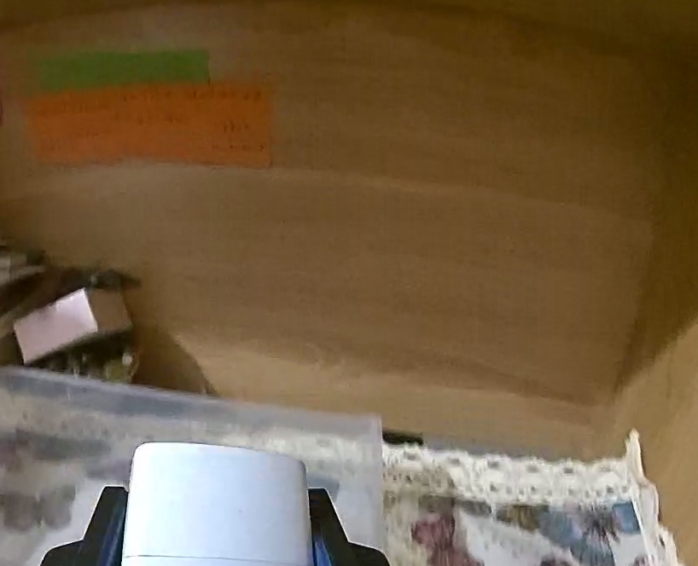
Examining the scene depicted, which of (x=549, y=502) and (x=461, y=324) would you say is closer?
(x=549, y=502)

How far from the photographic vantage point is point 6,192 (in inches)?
15.51

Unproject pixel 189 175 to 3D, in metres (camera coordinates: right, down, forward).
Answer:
(-0.119, -0.087, 0.393)

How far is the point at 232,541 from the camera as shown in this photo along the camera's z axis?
8.3 centimetres

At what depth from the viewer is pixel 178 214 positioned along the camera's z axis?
0.402 meters

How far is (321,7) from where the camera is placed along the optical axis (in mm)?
351

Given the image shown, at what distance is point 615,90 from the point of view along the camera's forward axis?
1.171ft

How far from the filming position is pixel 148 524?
82mm

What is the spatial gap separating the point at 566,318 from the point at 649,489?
0.154 metres

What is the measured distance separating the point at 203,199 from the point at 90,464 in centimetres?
22.0

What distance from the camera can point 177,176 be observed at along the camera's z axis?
393 millimetres

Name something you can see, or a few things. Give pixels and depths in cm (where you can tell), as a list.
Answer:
- clear plastic box [90, 425]
- small cardboard box [72, 320]: 35.1 cm
- white plug adapter [217, 524]: 8.4 cm

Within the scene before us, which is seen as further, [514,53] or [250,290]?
[250,290]

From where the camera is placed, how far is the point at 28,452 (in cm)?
32.0

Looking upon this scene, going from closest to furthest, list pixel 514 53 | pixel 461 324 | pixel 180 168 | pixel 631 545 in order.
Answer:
pixel 631 545, pixel 514 53, pixel 180 168, pixel 461 324

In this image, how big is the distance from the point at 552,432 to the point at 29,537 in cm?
43.0

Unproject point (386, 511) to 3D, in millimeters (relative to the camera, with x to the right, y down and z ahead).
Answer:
(30, 150, 331)

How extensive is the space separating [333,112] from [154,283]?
203 millimetres
